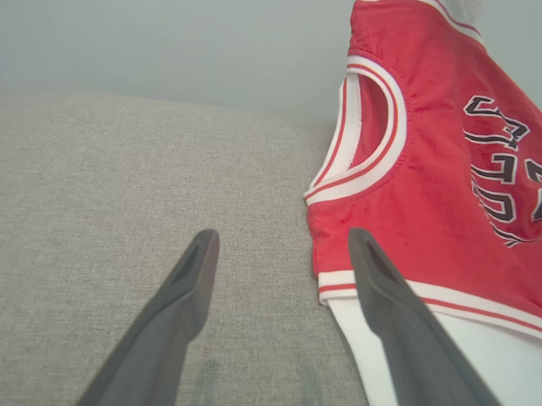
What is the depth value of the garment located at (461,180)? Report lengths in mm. around 226 mm
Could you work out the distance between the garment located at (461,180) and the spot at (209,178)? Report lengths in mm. around 184 mm
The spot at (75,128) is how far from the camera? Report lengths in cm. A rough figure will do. around 29 cm
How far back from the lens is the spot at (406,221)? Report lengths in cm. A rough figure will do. around 22 cm
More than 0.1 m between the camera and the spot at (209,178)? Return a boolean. true
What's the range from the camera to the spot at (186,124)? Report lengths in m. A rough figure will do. around 0.33 m
